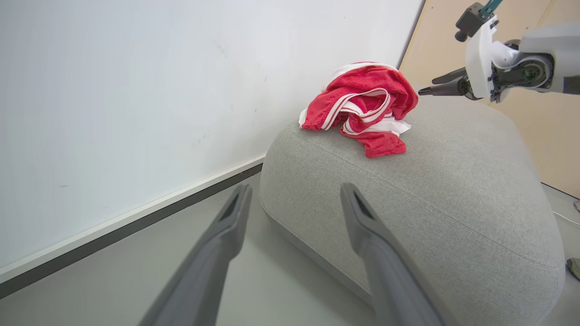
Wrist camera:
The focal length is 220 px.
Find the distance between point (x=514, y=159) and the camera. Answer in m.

approx. 0.436 meters

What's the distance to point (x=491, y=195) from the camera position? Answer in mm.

approx. 345 millimeters

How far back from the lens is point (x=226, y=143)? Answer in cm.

approx. 67.3 centimeters

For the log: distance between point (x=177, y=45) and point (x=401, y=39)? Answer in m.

approx. 1.429 meters

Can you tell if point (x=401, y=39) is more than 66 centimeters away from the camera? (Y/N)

Y

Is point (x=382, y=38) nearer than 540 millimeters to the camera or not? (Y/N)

N

